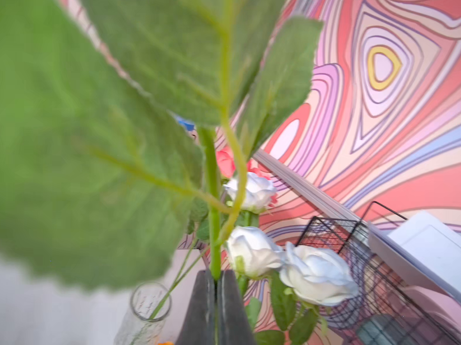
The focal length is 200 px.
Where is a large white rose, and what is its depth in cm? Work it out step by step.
Position in the image: (315, 270)
Endpoints: (315, 303), (325, 249)
Span in pixels = √((325 - 315)² + (303 - 249)²) = 55 px
Physical span ≈ 6.1 cm
Distance = focal length × physical span / span in pixels = 200 × 6.1 / 55 = 22.2 cm
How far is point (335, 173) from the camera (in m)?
0.47
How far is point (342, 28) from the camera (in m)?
0.52
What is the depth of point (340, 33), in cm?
52.0
